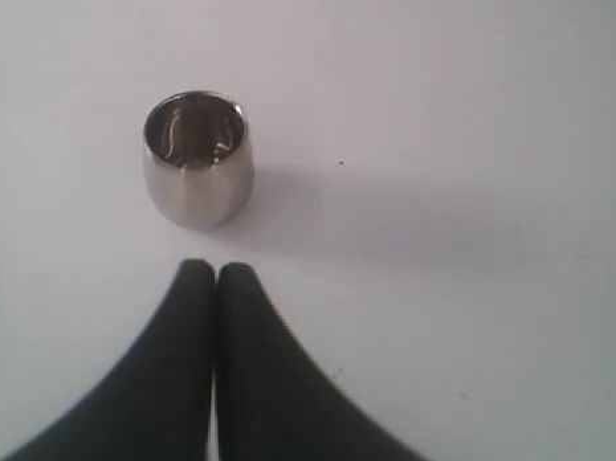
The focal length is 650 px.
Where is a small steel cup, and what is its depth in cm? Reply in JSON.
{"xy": [205, 172], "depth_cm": 40.3}
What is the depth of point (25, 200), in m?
0.490
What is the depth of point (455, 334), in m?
0.399
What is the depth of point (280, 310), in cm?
41.7
